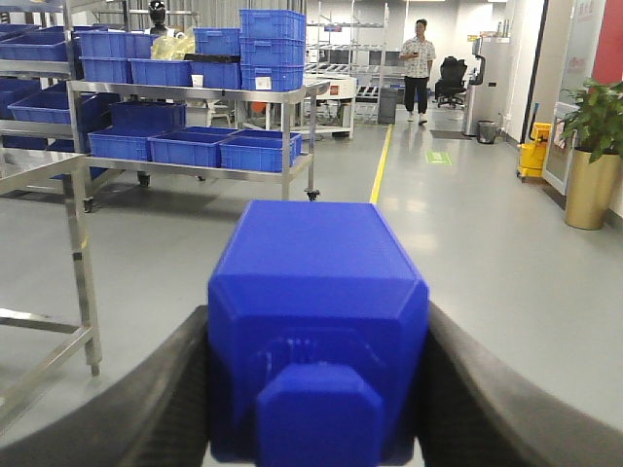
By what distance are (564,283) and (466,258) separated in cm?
50.7

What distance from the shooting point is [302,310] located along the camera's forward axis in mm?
93

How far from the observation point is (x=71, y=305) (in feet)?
6.989

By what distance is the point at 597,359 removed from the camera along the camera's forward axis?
190.3cm

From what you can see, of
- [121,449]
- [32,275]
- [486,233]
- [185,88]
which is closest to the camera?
[121,449]

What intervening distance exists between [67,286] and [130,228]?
2.586 ft

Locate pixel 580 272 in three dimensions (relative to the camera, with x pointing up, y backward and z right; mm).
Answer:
(-302, -2671, 1461)

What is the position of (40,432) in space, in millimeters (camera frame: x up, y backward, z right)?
(-31, -69, -39)

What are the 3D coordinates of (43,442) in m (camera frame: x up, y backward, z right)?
(-0.030, -0.065, -0.036)

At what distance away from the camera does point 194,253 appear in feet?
8.863

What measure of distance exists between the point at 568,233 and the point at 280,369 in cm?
360.4

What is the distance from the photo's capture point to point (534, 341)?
6.594 ft

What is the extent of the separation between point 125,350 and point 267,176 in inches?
55.20

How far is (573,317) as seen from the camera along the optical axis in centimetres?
220.5

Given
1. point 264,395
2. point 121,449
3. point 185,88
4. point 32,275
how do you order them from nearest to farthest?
point 121,449, point 264,395, point 32,275, point 185,88

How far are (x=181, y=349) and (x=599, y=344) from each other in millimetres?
2307

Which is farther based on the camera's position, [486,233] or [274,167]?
[486,233]

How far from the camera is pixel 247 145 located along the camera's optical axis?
3.281 m

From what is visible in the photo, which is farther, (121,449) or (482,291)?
(482,291)

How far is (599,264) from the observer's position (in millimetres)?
2796

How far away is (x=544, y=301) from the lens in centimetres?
234.9

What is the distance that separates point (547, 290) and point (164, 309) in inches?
73.09
